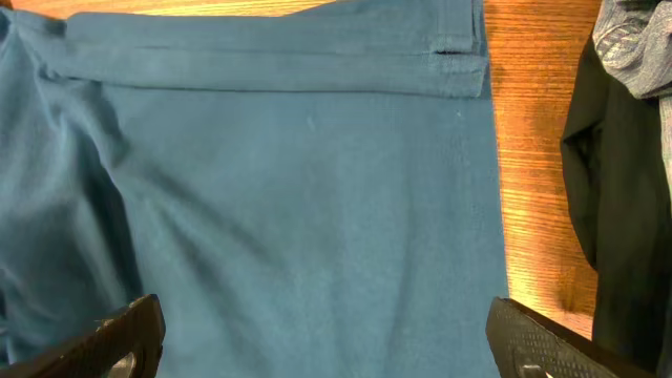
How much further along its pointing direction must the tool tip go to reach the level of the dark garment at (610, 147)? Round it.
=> 4 inches
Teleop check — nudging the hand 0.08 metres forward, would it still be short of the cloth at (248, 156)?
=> yes
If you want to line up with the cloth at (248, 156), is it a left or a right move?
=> left
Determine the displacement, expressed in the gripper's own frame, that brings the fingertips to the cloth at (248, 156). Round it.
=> 3 inches to the left; 1 inch down; 8 inches forward
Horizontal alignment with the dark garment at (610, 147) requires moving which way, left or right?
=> right
